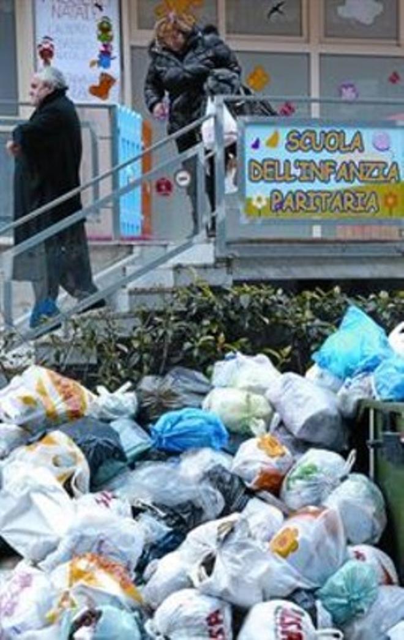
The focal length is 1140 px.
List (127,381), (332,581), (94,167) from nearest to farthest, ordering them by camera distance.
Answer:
(332,581) < (127,381) < (94,167)

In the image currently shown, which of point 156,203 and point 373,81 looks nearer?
point 156,203

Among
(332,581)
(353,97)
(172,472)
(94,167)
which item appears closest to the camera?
(332,581)

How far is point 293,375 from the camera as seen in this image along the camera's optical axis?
18.3ft

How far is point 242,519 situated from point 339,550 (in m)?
0.39

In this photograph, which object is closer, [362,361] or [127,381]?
[362,361]

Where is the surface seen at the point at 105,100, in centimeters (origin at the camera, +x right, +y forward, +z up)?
(-83, 973, 188)

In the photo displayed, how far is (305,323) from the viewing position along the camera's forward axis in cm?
691

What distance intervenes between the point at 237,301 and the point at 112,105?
2321 millimetres

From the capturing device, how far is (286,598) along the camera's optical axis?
4.14 meters

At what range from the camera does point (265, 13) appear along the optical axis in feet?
33.8

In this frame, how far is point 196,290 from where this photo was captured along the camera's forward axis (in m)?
7.04

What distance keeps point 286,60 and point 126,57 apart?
1510mm

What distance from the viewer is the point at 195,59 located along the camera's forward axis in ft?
25.7

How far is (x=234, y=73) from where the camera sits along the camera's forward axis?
7.80 metres

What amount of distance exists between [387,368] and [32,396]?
173 centimetres

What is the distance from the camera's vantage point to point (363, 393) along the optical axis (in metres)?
5.16

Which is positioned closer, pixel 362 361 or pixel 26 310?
pixel 362 361

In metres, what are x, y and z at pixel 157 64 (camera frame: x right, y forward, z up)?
(-0.32, 8.02, 1.81)

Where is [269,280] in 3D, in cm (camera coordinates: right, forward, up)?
(44, 746, 26)

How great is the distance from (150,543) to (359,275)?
3.43 metres

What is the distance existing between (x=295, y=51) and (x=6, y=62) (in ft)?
8.56

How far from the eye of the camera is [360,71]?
1052cm
